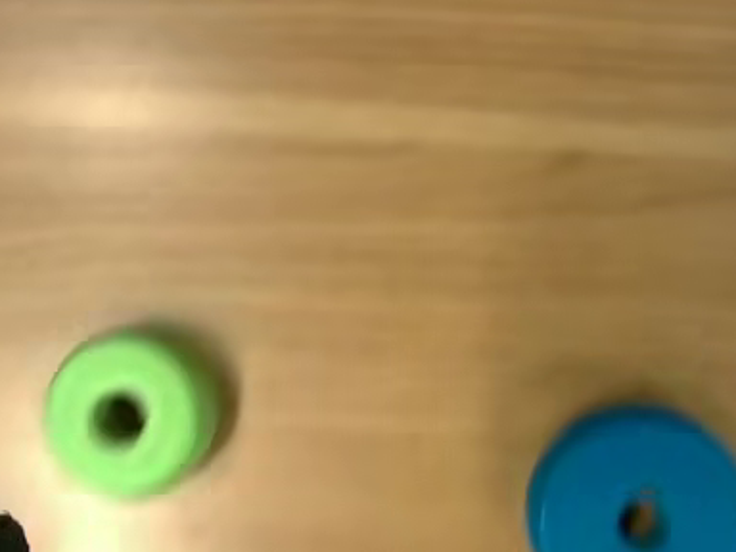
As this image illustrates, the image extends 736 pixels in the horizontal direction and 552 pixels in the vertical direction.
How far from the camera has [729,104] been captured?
238 millimetres

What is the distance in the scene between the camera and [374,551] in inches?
9.34

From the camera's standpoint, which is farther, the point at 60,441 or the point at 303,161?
the point at 303,161

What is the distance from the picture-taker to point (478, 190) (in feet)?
0.791

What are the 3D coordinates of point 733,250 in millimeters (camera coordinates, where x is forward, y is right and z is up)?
(235, 117, 8)

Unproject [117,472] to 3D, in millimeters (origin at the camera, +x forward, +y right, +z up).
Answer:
(223, -75, -59)

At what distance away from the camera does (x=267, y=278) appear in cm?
24.4

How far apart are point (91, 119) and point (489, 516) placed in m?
0.185

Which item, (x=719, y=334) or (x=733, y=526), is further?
(x=719, y=334)

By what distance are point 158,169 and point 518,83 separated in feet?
0.400

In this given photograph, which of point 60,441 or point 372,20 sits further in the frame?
point 372,20

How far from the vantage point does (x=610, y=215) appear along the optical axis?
0.781 feet

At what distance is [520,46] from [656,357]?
0.110 metres

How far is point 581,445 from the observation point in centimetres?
21.7

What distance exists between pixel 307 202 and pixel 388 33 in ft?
0.203

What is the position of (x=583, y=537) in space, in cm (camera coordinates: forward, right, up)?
(21.5, 6.3, -7.7)

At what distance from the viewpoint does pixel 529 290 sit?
0.239 m

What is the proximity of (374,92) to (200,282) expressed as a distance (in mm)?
85

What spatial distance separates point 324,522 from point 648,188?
15.0 cm

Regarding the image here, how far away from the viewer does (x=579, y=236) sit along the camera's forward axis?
0.238 m

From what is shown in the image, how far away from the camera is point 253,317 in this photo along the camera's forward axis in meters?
0.244
